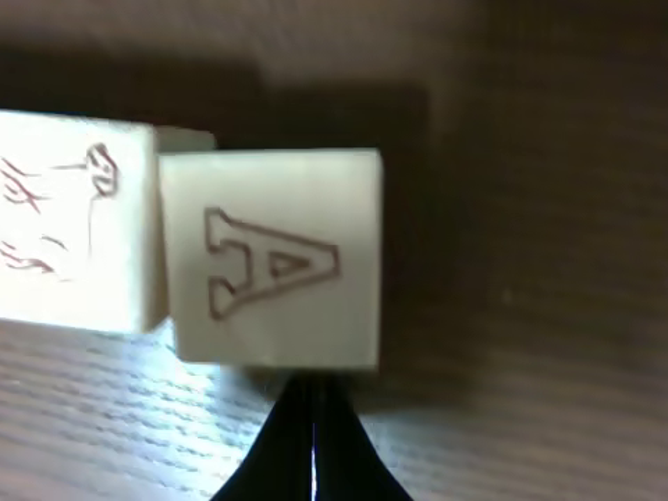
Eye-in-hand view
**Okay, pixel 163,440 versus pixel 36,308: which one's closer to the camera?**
Pixel 36,308.

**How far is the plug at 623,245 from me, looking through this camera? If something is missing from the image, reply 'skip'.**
skip

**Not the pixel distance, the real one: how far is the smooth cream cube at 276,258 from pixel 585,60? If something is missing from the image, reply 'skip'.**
About 6.6 centimetres.

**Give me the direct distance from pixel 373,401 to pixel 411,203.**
About 4.3 centimetres.

